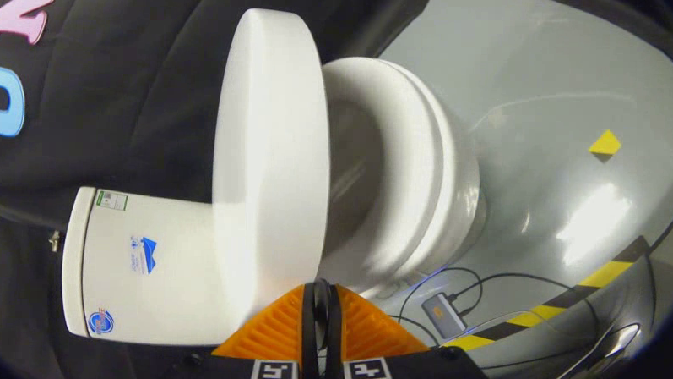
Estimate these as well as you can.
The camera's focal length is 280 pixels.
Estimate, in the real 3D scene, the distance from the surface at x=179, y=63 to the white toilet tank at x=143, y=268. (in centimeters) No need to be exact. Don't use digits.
Sixty-three centimetres.
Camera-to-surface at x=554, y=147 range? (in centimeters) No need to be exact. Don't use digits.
Forty centimetres.
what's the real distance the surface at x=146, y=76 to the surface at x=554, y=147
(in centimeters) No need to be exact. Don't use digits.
One hundred two centimetres.
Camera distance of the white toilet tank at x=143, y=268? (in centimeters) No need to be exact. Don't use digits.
Thirty-seven centimetres.
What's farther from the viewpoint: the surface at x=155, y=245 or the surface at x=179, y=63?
The surface at x=179, y=63.
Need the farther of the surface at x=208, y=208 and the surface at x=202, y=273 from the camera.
The surface at x=208, y=208.
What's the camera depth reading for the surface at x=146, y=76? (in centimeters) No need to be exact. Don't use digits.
Fifty-nine centimetres.
